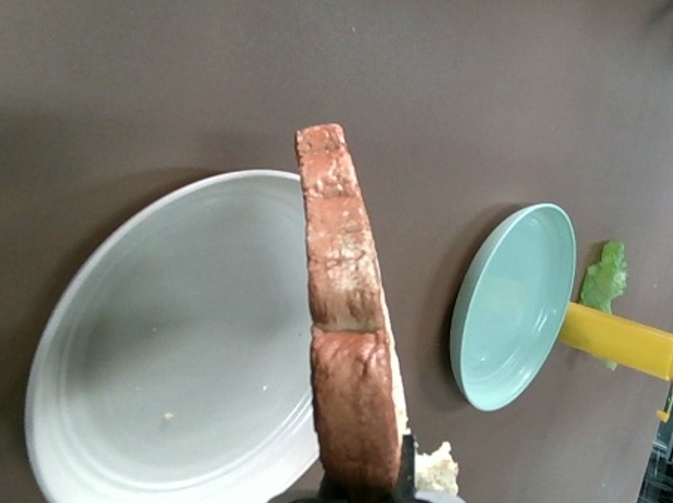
direction to move the brown wholegrain bread slice to reach the plate seen at (514, 294), left or right: right
In terms of distance from the viewer, the plate seen at (514, 294) is, compared with the brown wholegrain bread slice, farther.
